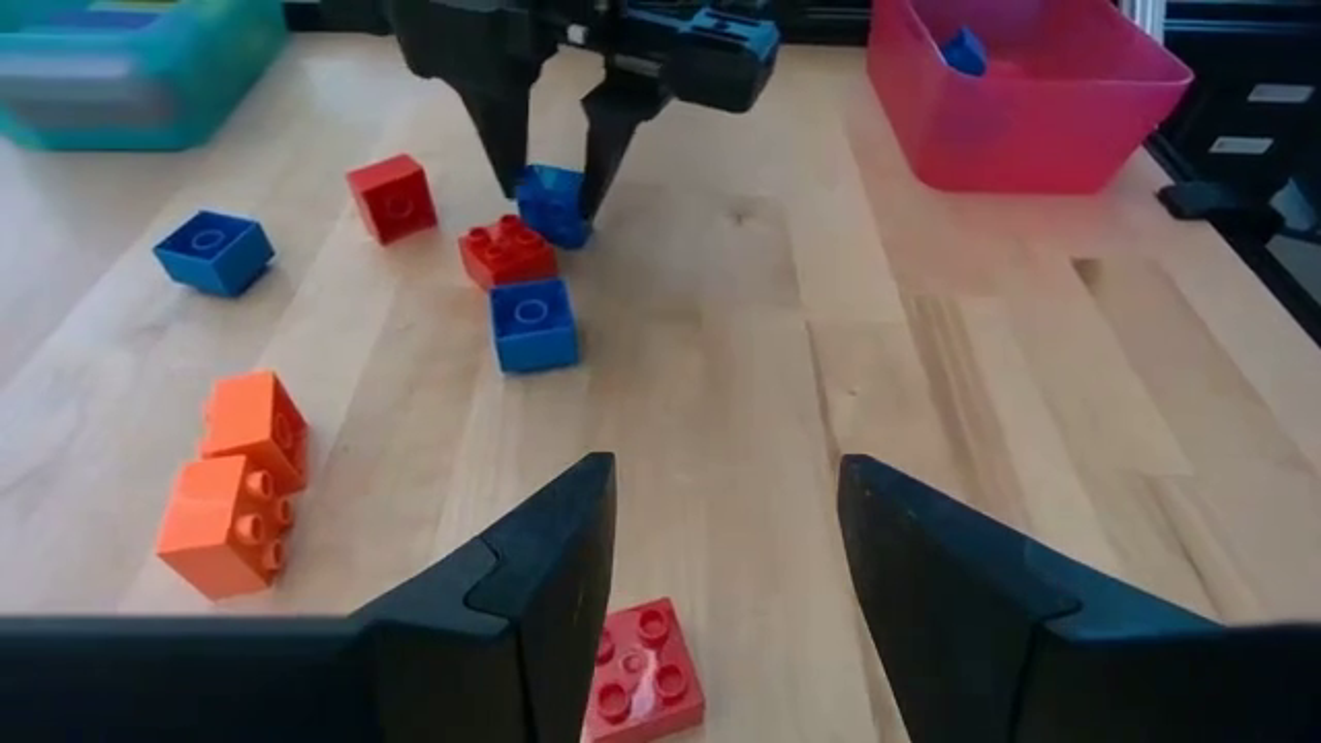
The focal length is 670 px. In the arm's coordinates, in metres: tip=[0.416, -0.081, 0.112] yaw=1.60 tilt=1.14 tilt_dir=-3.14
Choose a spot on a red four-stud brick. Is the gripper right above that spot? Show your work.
Red four-stud brick: at (642, 671)
Where the gripper would land: (690, 703)
Offset right in the image ~ -0.013 m
Offset up in the image ~ 0.008 m
Image right, in the arm's axes = (cos(yaw), sin(yaw)) = (cos(1.60), sin(1.60)) = (-0.029, 1.000)
Image up, in the arm's axes = (-sin(yaw), cos(yaw)) = (-1.000, -0.029)
Move = offset right * image right + offset up * image up = -0.013 * (-0.029, 1.000) + 0.008 * (-1.000, -0.029) = (-0.008, -0.013) m
Goal = tip + move = (0.416, -0.081) + (-0.008, -0.013) = (0.408, -0.094) m
Length of the move = sqrt((-0.008)**2 + (-0.013)**2) = 0.015 m
Lined up (within 0.02 m)? 0.015 < 0.02, so yes
